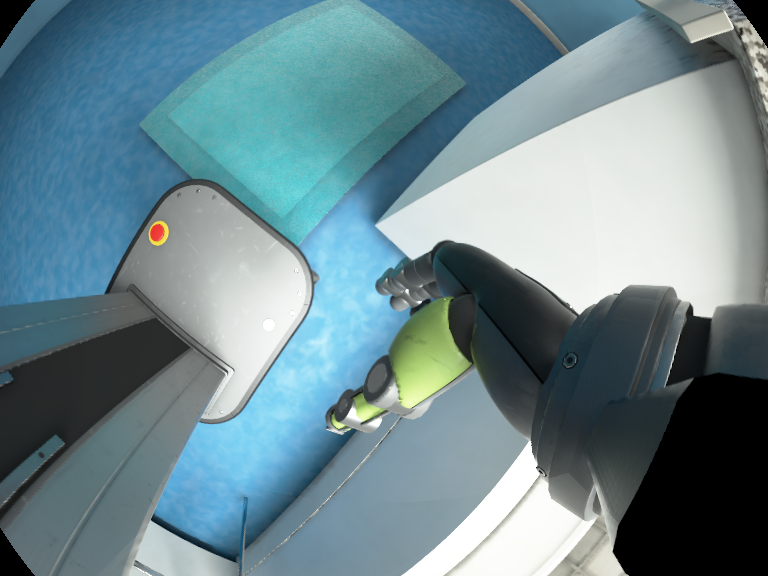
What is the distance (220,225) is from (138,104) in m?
0.73

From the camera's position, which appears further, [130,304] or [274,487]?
[274,487]

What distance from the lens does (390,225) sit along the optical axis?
0.66 metres

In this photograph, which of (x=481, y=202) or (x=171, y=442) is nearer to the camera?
(x=171, y=442)

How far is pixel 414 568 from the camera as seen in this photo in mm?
307

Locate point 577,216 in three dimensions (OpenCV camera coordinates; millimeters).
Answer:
(229, -85, 259)

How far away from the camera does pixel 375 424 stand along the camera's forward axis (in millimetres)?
121

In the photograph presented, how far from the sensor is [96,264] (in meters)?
0.49

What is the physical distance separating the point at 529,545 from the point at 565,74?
1.40 meters

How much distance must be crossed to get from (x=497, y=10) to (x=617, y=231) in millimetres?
1968

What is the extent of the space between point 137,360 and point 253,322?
0.765ft

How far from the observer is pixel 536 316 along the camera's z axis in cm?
6.5

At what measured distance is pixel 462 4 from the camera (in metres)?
0.90

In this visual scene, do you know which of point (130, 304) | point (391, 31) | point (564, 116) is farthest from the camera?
point (391, 31)

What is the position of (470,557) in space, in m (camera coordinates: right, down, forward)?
(0.367, 1.144, 0.710)

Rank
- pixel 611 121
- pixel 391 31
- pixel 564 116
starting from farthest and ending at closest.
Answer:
1. pixel 391 31
2. pixel 564 116
3. pixel 611 121

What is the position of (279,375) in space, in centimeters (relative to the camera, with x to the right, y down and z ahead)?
(-29.5, 24.7, 70.6)

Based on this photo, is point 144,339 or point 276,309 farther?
point 276,309

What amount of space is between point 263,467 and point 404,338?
2.961 ft

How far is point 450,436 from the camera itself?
51.2 centimetres

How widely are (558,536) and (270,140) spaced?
1636mm

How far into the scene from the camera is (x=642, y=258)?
21.8 cm

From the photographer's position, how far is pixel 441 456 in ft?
1.60
